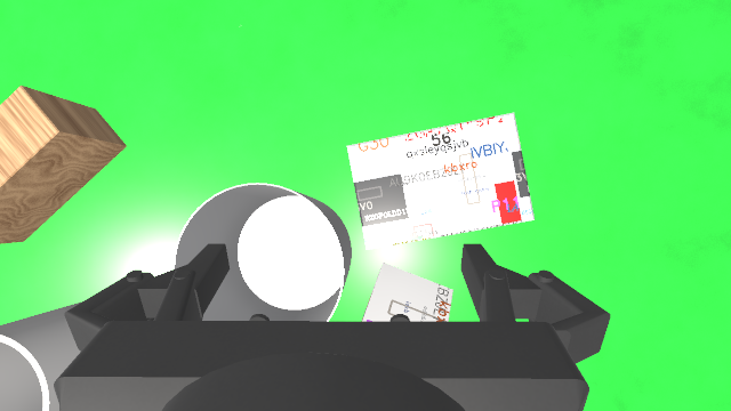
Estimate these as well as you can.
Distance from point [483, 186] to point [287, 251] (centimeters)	21.7cm
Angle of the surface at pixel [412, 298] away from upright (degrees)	40°
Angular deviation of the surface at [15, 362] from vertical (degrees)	1°
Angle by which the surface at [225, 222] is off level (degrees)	87°
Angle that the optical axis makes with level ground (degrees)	86°
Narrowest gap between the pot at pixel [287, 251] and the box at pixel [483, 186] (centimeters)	2.3cm
